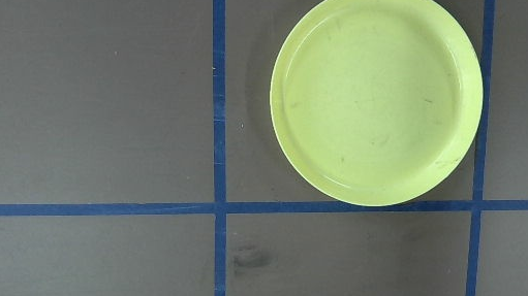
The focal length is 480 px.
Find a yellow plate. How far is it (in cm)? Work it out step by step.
Position in the image: (375, 95)
Endpoints: (271, 95), (482, 95)
Size in the image = 482 - 271 = 211 px
True size ≈ 18.5 cm
Distance = focal length · true size / size in the image = 480 · 18.5 / 211 = 42.1 cm
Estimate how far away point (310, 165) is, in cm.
41.7
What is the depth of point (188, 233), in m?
0.419
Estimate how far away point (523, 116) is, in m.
0.443
